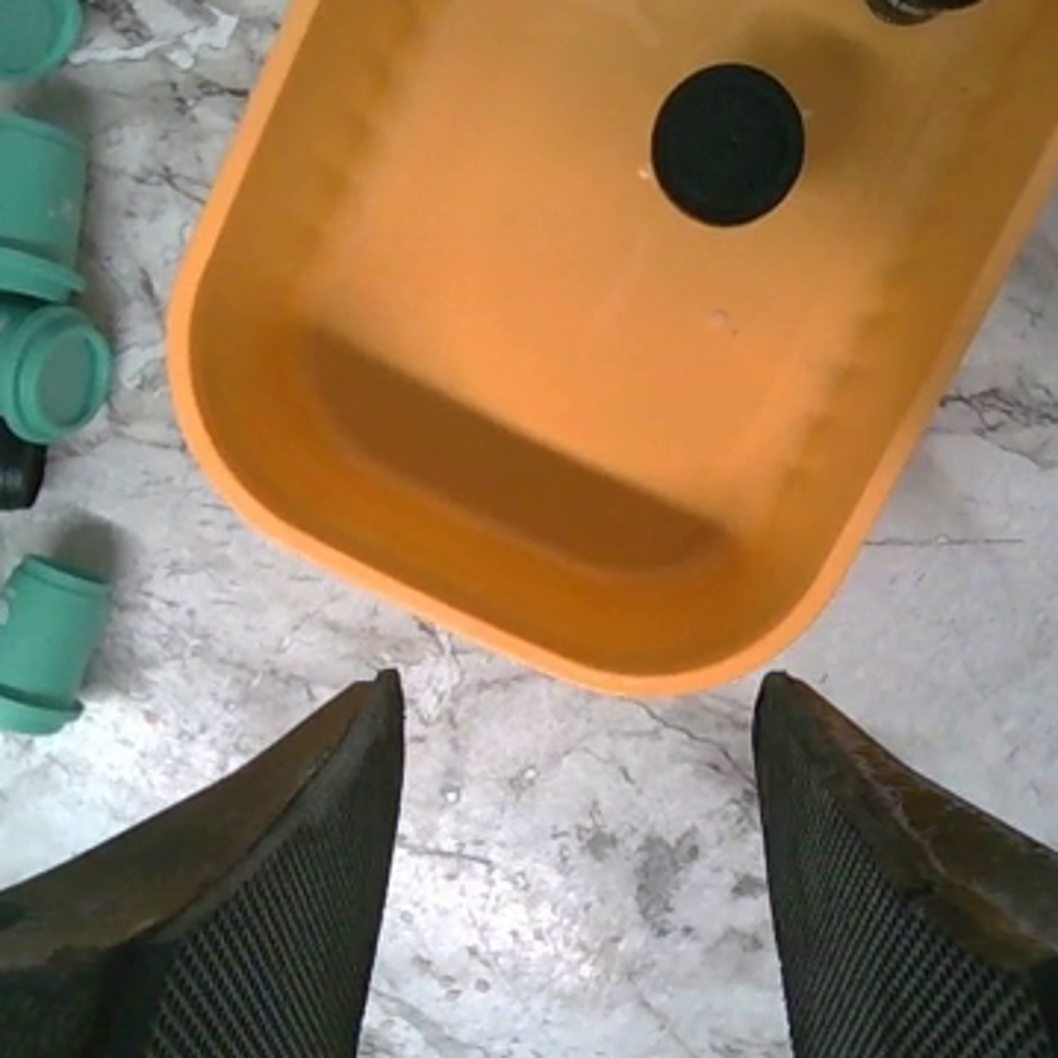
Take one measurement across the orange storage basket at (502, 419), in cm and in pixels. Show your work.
Real size: about 16.3 cm
Edge pixels: (290, 11), (983, 317)
Size in the image = sqrt((983 - 290)^2 + (317 - 11)^2) = 758 px
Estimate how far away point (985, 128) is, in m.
0.294
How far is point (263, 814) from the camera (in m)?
0.096
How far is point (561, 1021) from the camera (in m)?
0.352
